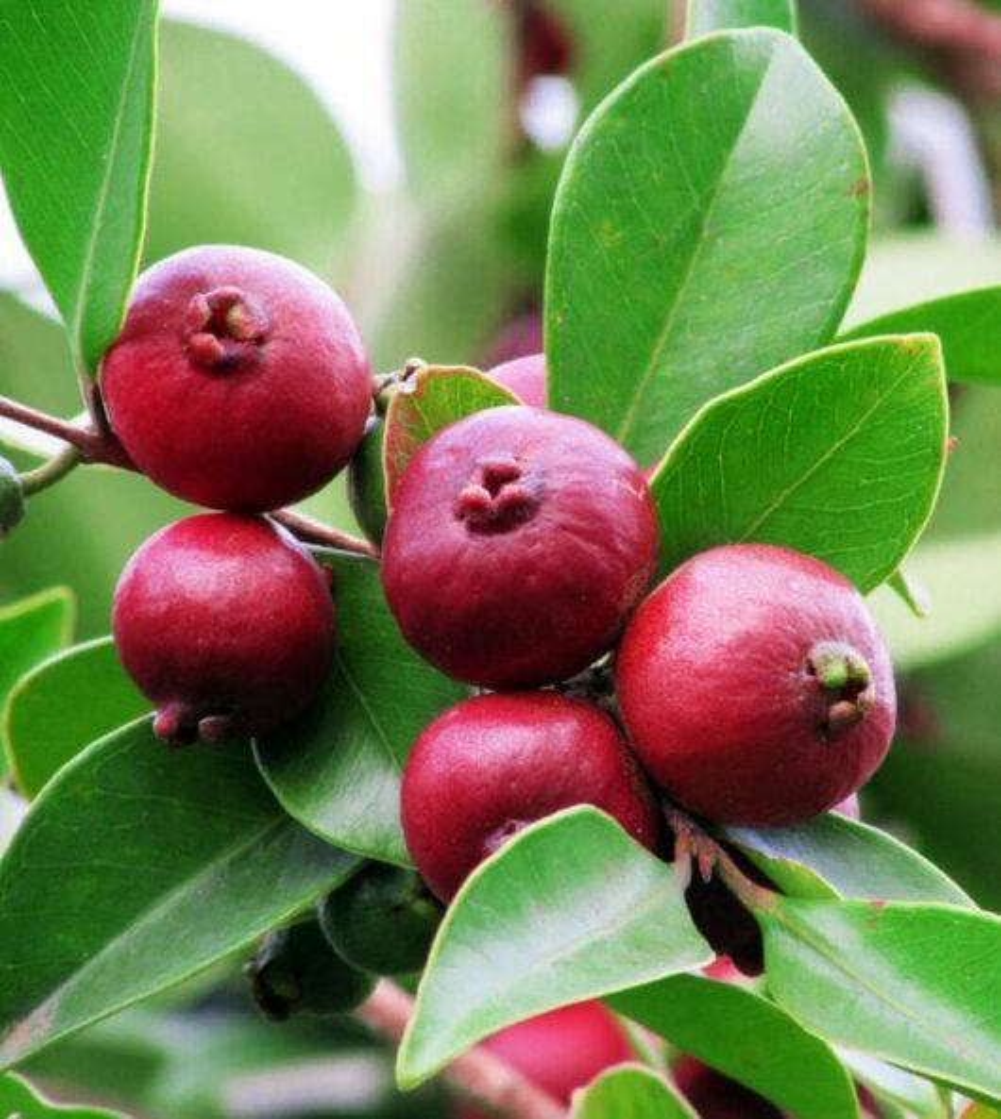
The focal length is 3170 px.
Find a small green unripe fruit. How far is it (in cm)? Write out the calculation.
Position in the image: (303, 976)
Endpoints: (248, 963), (371, 991)
Apparent span = √((371 − 248)² + (991 − 963)²) = 126 px
Physical span ≈ 1.3 cm
Depth = focal length × physical span ÷ apparent span = 3170 × 1.3 ÷ 126 = 32.7 cm
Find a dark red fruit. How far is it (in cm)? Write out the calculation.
Position in the image: (518, 546)
Endpoints: (446, 670), (586, 425)
Apparent span = √((586 − 446)² + (670 − 425)²) = 282 px
Physical span ≈ 2.7 cm
Depth = focal length × physical span ÷ apparent span = 3170 × 2.7 ÷ 282 = 30.4 cm
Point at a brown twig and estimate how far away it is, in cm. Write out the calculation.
Position in the image: (322, 533)
Endpoints: (271, 516), (378, 553)
Apparent span = √((378 − 271)² + (553 − 516)²) = 113 px
Physical span ≈ 1.2 cm
Depth = focal length × physical span ÷ apparent span = 3170 × 1.2 ÷ 113 = 33.7 cm
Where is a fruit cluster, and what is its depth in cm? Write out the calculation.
Position in the image: (465, 593)
Endpoints: (102, 389), (850, 791)
Apparent span = √((850 − 102)² + (791 − 389)²) = 849 px
Physical span ≈ 8.0 cm
Depth = focal length × physical span ÷ apparent span = 3170 × 8.0 ÷ 849 = 29.9 cm
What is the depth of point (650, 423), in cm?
32.8
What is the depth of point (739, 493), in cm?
31.0
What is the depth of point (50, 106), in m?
0.311
